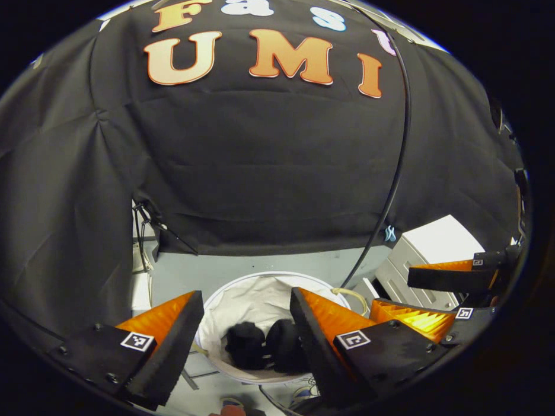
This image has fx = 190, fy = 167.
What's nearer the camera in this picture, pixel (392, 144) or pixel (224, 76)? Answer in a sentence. Between pixel (392, 144) and pixel (224, 76), the one more in the foreground is pixel (224, 76).
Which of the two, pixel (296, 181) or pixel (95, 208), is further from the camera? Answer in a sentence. Between pixel (296, 181) and pixel (95, 208), the more distant from the lens is pixel (296, 181).
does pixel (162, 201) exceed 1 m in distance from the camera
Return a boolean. false
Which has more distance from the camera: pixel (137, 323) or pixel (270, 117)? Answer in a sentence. Between pixel (137, 323) and pixel (270, 117), the one that lies farther from the camera is pixel (270, 117).
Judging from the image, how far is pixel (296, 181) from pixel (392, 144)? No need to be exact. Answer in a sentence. Taking depth into account, pixel (296, 181) and pixel (392, 144) are 0.51 m apart.
